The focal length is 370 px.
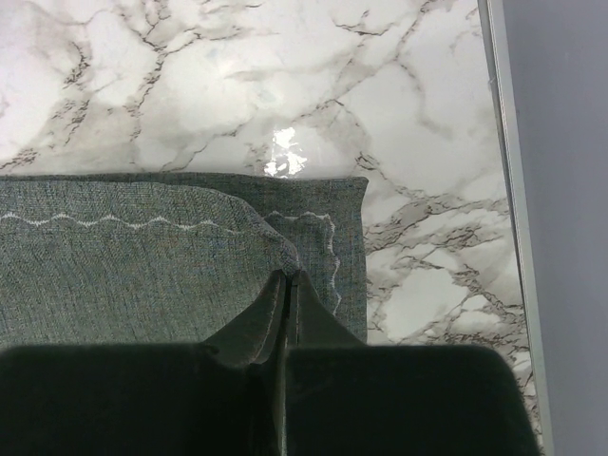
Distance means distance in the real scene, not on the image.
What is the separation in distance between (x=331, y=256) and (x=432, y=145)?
0.290 ft

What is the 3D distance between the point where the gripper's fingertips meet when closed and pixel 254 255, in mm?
60

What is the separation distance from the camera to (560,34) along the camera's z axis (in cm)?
21.0

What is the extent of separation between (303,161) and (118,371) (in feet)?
0.593

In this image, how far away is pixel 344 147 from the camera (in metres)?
0.209

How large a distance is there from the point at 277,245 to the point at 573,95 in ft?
0.626

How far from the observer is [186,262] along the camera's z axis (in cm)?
20.2

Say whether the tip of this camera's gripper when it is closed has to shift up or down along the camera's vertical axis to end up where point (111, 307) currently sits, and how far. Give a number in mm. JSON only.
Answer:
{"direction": "down", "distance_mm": 22}

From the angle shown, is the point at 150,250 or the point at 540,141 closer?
the point at 150,250

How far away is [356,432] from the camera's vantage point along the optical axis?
0.097 ft

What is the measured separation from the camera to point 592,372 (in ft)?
0.823

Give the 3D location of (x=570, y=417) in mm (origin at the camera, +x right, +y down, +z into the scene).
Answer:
(195, 138, 272)

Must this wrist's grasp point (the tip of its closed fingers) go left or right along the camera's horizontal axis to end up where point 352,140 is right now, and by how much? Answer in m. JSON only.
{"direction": "right", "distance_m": 0.032}

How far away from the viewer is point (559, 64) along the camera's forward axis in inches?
8.45

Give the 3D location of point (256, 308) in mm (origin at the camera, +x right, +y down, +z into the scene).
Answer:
(-14, 22, 103)

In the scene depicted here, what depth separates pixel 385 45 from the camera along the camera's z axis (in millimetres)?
203

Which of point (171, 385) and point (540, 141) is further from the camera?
point (540, 141)

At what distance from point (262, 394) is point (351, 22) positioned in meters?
0.198

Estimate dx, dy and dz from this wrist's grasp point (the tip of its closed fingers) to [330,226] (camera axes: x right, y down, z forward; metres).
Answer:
(0.019, -0.022, 0.063)

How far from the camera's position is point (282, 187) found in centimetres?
20.1

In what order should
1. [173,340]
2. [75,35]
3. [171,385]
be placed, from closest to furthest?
[171,385], [75,35], [173,340]

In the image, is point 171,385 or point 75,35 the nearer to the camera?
point 171,385

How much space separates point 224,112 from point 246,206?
0.050 m

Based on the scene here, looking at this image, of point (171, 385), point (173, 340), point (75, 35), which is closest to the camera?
point (171, 385)

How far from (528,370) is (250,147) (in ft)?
0.798

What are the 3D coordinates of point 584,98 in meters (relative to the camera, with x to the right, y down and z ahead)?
(0.157, -0.074, 0.208)

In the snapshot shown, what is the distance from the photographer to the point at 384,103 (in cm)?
20.9
